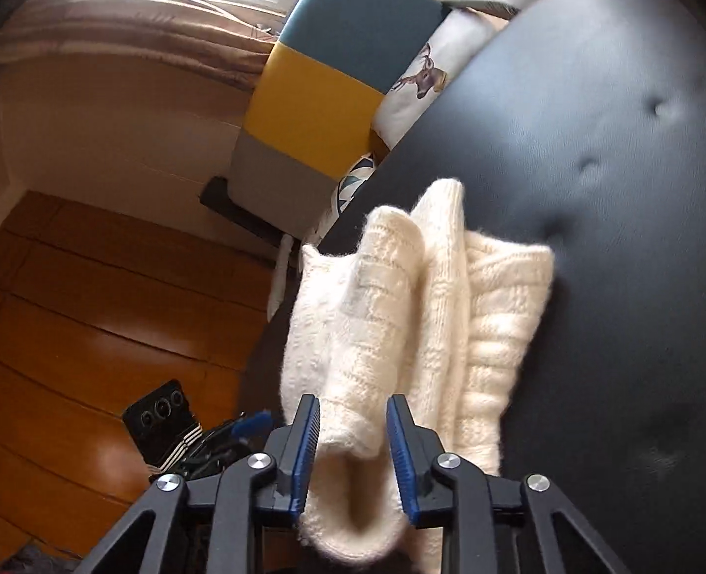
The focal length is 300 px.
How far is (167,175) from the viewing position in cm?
130.6

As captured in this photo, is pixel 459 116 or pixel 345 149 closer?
pixel 459 116

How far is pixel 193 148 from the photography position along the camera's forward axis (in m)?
1.21

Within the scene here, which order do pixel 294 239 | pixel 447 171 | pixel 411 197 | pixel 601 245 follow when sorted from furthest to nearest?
pixel 294 239
pixel 411 197
pixel 447 171
pixel 601 245

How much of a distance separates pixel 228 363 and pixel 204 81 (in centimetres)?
134.8

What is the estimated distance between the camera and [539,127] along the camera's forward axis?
177mm

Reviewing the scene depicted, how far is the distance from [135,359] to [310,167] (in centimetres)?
118.0

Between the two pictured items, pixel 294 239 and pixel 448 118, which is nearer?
pixel 448 118

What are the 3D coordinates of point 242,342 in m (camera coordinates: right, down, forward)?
(-0.584, 0.284, 1.518)

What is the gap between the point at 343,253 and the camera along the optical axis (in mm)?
481

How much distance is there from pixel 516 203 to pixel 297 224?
1179 mm

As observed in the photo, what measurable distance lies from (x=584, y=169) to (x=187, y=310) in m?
1.66

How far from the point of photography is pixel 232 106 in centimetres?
107.3

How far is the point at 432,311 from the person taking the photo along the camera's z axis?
0.15m

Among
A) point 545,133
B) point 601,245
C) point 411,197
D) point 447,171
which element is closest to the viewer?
point 601,245

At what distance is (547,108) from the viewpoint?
171 millimetres

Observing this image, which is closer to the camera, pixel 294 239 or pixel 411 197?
pixel 411 197

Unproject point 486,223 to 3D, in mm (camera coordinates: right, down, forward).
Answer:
(99, -49, 209)

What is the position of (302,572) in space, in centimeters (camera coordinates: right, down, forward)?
(-6.3, 35.2, 24.8)

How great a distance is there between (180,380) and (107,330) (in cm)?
47.8

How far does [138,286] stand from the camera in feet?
4.39

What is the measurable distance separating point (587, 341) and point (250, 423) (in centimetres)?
28.6

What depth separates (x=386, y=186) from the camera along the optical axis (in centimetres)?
41.1
